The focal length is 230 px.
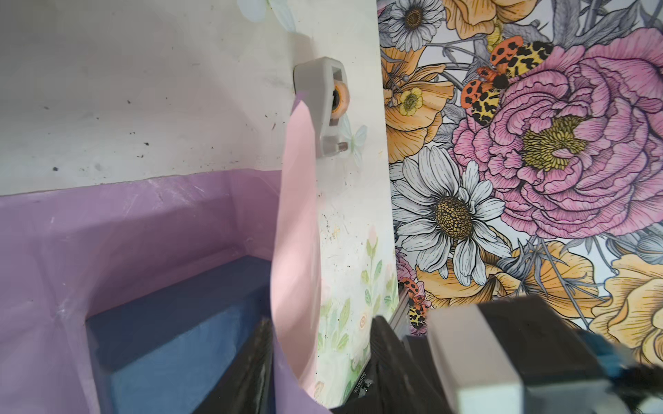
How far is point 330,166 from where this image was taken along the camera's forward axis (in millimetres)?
375

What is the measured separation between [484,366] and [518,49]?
58.3 centimetres

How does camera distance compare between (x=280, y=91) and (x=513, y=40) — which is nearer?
(x=280, y=91)

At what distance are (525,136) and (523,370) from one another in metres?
0.548

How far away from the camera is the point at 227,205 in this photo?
0.233 m

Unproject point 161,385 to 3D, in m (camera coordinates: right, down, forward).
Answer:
(-0.086, 0.093, 0.124)

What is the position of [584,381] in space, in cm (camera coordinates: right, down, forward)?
(8.0, 5.2, 7.2)

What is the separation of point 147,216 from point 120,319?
0.068m

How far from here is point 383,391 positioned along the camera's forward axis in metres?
0.080

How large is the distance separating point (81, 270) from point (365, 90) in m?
0.470

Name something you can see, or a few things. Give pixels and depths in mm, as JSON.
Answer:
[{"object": "grey tape dispenser", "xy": [323, 107], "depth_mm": 295}]

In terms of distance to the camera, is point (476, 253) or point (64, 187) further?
point (476, 253)

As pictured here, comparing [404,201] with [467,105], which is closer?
[467,105]

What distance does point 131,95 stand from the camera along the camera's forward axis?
0.172 meters

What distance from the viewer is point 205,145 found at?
0.708 ft

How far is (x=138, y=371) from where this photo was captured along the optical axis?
0.381 feet

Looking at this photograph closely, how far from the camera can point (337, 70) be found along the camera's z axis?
1.001 feet

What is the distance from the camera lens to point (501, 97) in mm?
476
